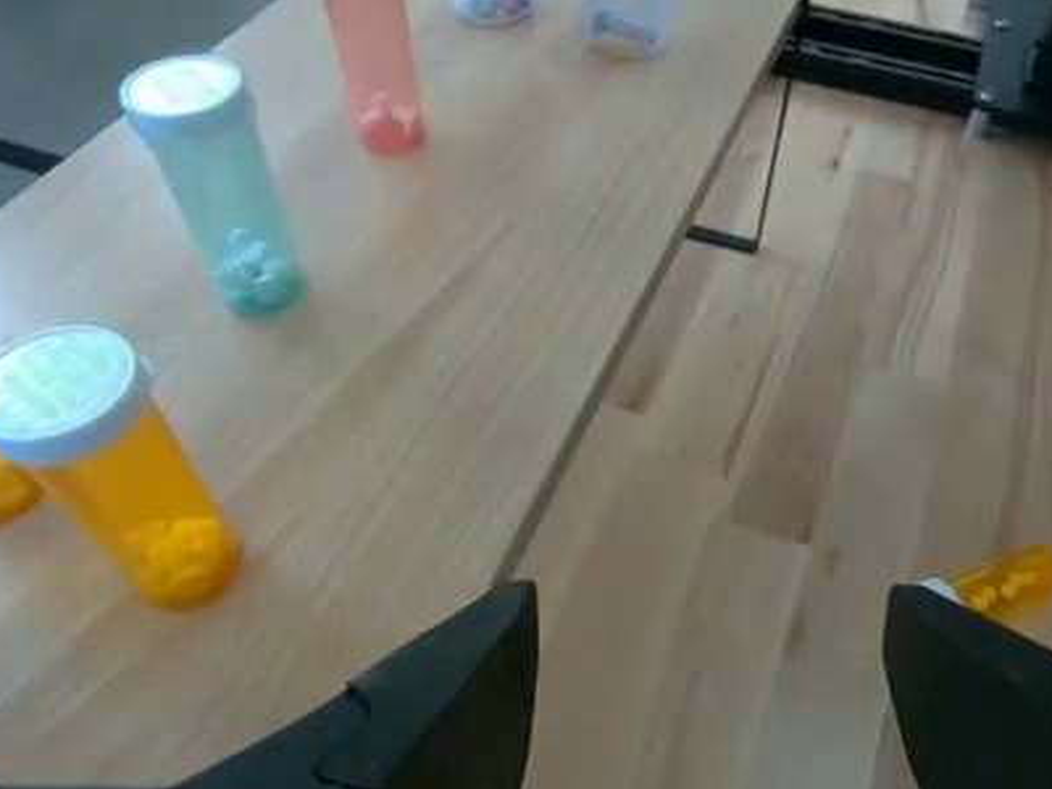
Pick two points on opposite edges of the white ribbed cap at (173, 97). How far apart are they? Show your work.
Real size ~ 2.7 cm
Edge pixels: (124, 108), (242, 84)
Size in the image = sqrt((242 - 124)**2 + (108 - 84)**2) = 120 px
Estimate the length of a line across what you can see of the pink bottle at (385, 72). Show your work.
Real size ~ 2.2 cm
Edge pixels: (346, 78), (414, 68)
Size in the image = sqrt((414 - 346)**2 + (78 - 68)**2) = 69 px
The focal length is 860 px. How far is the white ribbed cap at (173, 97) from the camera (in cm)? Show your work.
Distance = focal length * real size / size in the image = 860 * 2.7 / 120 = 19.4 cm
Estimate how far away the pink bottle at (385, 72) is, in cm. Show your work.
Distance = focal length * real size / size in the image = 860 * 2.2 / 69 = 27.4 cm
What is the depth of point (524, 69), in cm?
32.5
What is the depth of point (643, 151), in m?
0.295
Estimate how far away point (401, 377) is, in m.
0.228
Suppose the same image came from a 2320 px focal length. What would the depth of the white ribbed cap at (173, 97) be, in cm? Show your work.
Distance = focal length * real size / size in the image = 2320 * 2.7 / 120 = 52.2 cm
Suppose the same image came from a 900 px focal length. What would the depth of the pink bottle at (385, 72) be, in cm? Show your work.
Distance = focal length * real size / size in the image = 900 * 2.2 / 69 = 28.7 cm
